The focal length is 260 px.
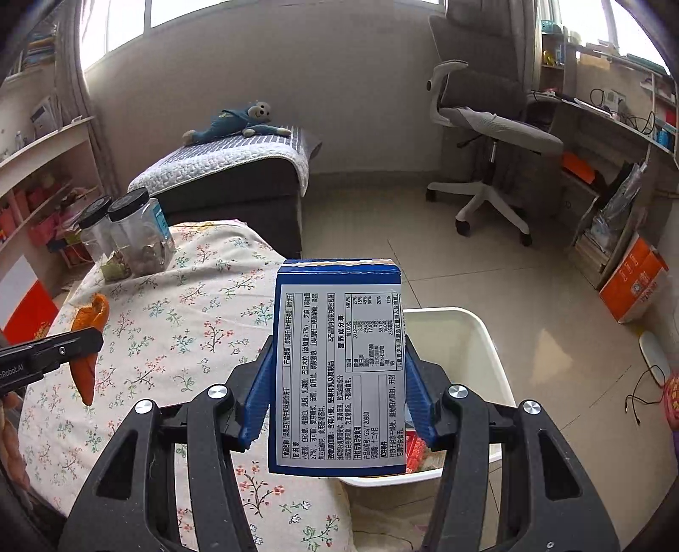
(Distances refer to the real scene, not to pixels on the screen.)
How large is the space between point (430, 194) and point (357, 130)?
1.606 feet

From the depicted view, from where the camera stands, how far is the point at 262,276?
41.9 cm

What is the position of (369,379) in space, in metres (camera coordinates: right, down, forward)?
(0.012, 0.040, 0.098)

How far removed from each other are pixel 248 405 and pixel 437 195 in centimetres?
140.2

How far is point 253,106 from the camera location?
2.637 feet

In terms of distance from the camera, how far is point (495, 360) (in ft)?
0.918

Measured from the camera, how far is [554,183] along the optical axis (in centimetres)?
102.2

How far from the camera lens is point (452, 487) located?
0.136 feet

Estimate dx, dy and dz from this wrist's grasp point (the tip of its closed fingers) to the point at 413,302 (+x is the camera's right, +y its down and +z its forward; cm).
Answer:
(21.0, 3.5, 59.5)

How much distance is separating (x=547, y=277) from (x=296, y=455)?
1.079 m

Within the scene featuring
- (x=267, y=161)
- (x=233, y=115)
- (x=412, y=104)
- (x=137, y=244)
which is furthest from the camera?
(x=412, y=104)

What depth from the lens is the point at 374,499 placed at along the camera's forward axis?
22.8 centimetres

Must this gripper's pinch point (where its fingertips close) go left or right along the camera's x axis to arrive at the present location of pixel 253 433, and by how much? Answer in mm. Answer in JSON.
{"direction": "left", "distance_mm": 29}

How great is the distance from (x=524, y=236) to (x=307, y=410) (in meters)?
1.196

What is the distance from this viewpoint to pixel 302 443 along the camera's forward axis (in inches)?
3.47

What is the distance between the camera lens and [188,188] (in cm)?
61.3

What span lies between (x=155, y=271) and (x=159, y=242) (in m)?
0.057

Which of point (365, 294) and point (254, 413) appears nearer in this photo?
point (254, 413)

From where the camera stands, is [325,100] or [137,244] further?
[325,100]

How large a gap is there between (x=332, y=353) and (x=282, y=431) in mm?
39

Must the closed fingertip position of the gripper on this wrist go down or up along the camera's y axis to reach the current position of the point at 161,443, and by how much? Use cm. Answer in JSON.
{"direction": "down", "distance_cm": 1.6}

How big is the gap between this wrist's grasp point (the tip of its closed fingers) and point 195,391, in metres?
0.243

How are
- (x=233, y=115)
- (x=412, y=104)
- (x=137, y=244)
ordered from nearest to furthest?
(x=137, y=244) → (x=233, y=115) → (x=412, y=104)

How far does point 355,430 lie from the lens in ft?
0.297

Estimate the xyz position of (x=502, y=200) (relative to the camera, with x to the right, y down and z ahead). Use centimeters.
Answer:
(73.5, -34.7, 98.5)

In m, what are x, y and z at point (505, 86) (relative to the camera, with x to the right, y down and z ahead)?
(0.783, -0.901, 0.800)

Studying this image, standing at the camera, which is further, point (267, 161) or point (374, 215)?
point (374, 215)
